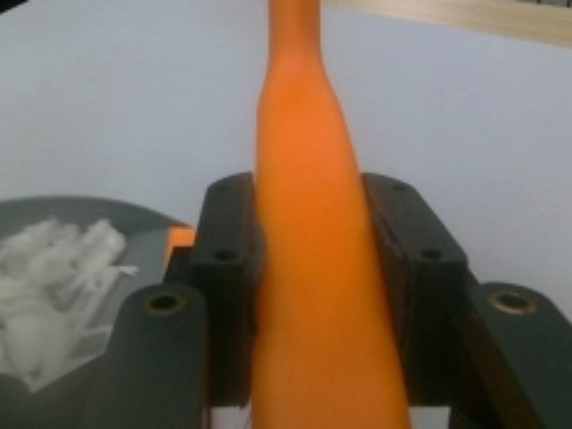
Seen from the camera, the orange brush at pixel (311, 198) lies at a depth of 10.4 cm.
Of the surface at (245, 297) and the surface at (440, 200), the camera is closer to the surface at (245, 297).
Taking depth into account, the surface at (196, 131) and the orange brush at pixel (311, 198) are 19.4 cm apart.
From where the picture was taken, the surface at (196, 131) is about 28.5 cm away.
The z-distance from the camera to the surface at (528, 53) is 30.6 cm.
